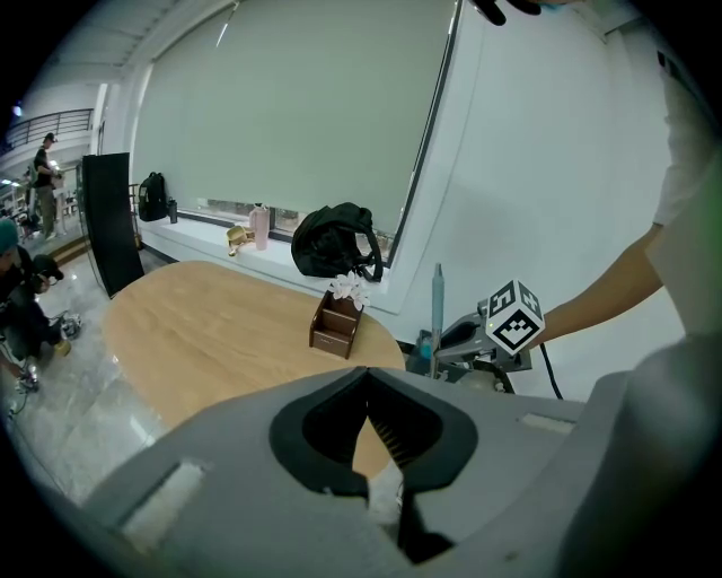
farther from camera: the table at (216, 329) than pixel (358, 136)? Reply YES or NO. NO.
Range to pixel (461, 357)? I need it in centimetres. 26.0 centimetres.
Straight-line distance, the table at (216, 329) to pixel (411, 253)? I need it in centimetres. 73.2 centimetres.
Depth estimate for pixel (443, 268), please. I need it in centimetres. 72.0 centimetres.
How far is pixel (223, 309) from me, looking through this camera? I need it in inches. 16.2 inches.
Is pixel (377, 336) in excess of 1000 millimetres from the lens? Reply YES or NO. NO.
